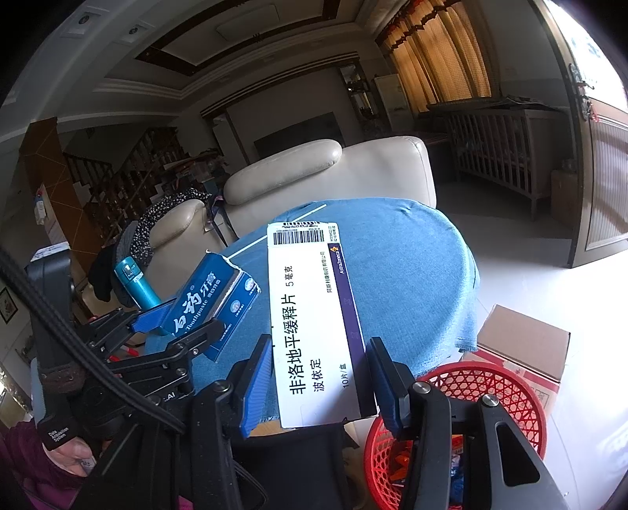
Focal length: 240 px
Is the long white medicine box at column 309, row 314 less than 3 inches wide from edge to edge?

Yep.

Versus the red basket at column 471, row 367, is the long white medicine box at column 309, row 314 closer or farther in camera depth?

closer

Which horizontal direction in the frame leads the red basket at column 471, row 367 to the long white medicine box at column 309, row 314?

left

